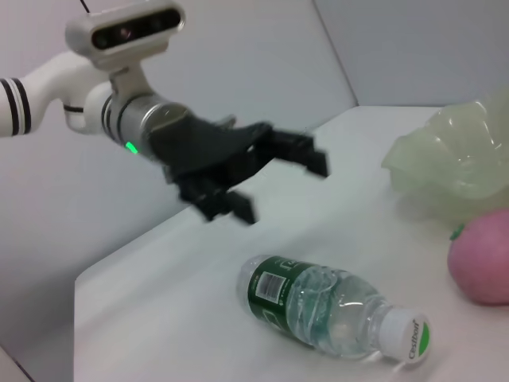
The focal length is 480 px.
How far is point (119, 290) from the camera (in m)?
0.663
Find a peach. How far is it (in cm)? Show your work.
Position in the image: (480, 259)
Edge pixels: (478, 217), (478, 303)
Size in the image = 303 − 217 = 86 px
Actual size ≈ 5.9 cm
Depth = focal length × actual size / size in the image = 480 × 5.9 / 86 = 32.9 cm
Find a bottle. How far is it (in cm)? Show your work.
Position in the image: (333, 310)
Edge pixels: (316, 349), (351, 273)
Size in the image = √((351 − 316)² + (349 − 273)²) = 84 px
Actual size ≈ 6.1 cm
Depth = focal length × actual size / size in the image = 480 × 6.1 / 84 = 34.9 cm
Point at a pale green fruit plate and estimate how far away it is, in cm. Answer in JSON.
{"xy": [461, 154], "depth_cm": 52.3}
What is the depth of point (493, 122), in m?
0.521
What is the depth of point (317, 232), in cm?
54.6
